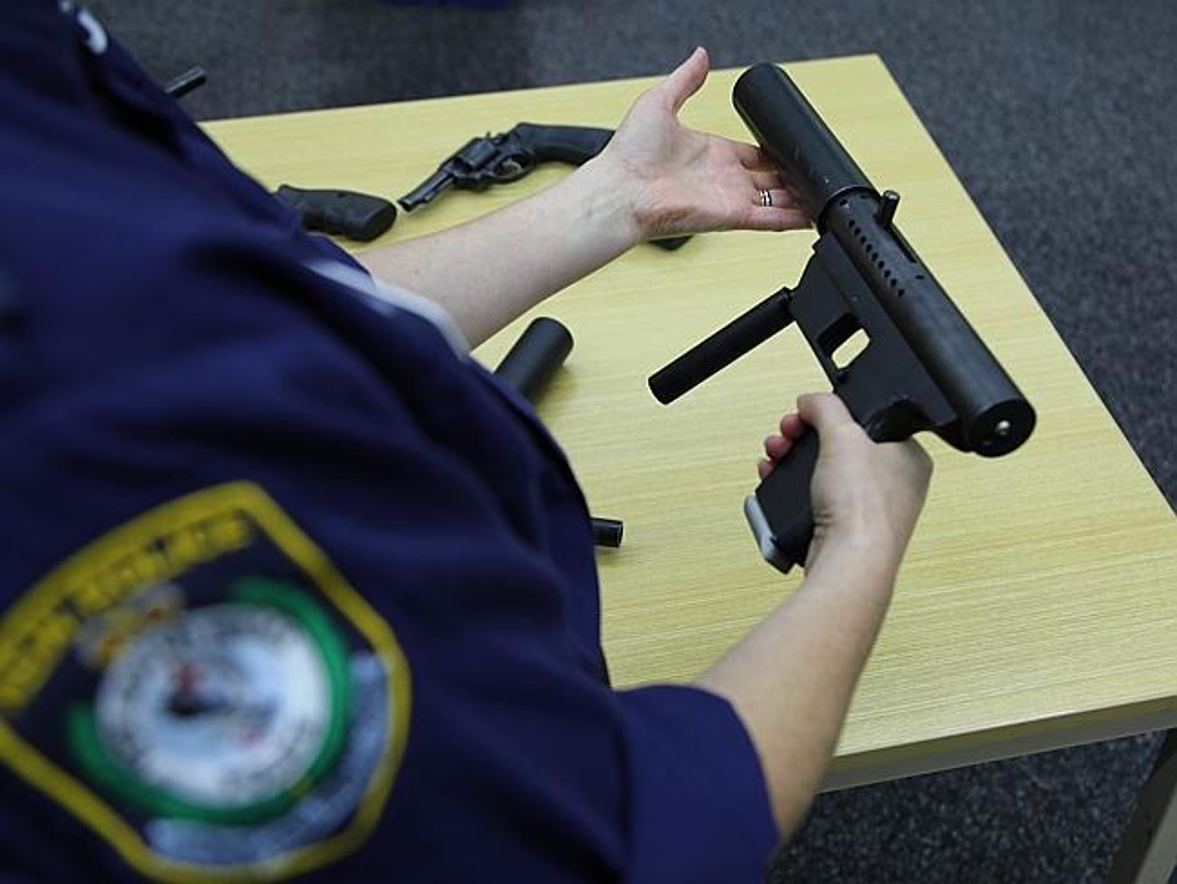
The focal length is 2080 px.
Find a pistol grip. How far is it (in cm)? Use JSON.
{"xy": [786, 506], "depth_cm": 144.9}
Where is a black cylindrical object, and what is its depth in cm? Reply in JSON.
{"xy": [886, 259], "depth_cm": 150.7}
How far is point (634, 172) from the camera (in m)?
1.729
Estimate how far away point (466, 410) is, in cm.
114.7
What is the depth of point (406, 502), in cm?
108.1
